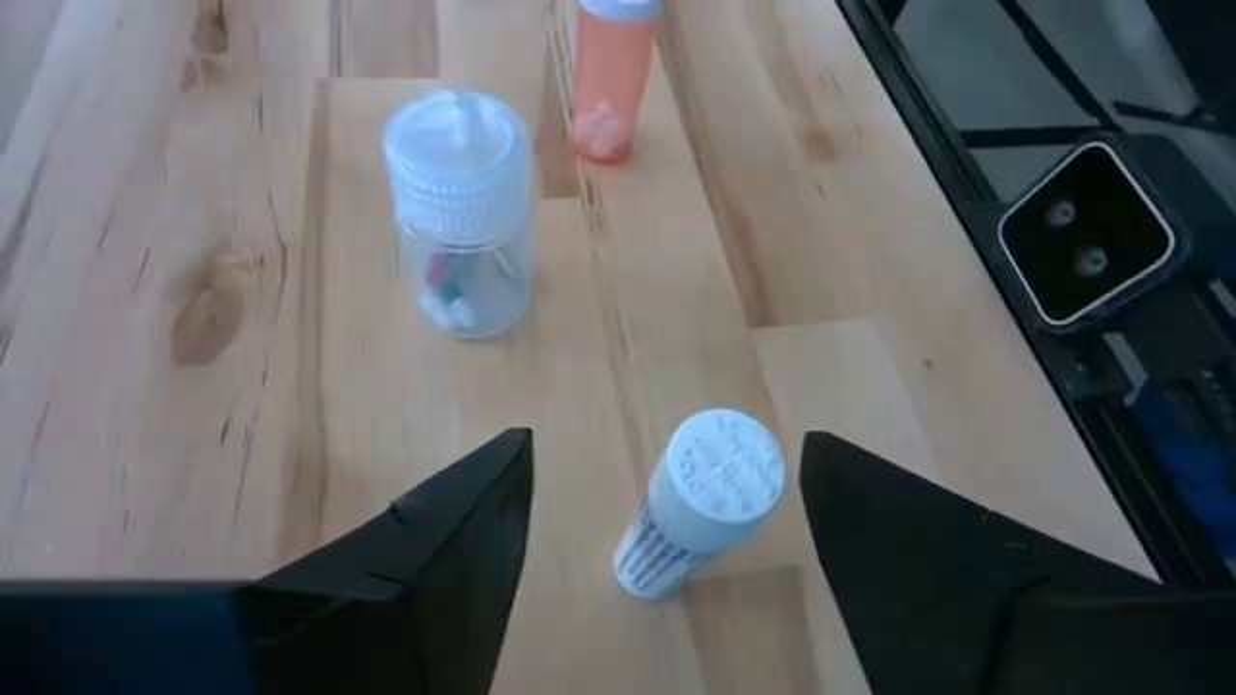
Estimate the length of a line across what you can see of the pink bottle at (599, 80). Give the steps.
Physical size ≈ 2.2 cm
Edge pixels: (574, 79), (643, 83)
Size in pixels = sqrt((643 - 574)^2 + (83 - 79)^2) = 69 px
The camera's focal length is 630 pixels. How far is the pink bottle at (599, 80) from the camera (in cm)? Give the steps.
Distance from the camera = focal length * physical size / size in pixels = 630 * 2.2 / 69 = 20.1 cm
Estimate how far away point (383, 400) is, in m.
0.168
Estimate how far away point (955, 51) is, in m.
1.799
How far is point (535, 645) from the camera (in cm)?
14.3
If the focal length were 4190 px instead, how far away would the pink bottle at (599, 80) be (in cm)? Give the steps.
Distance from the camera = focal length * physical size / size in pixels = 4190 * 2.2 / 69 = 133.6 cm
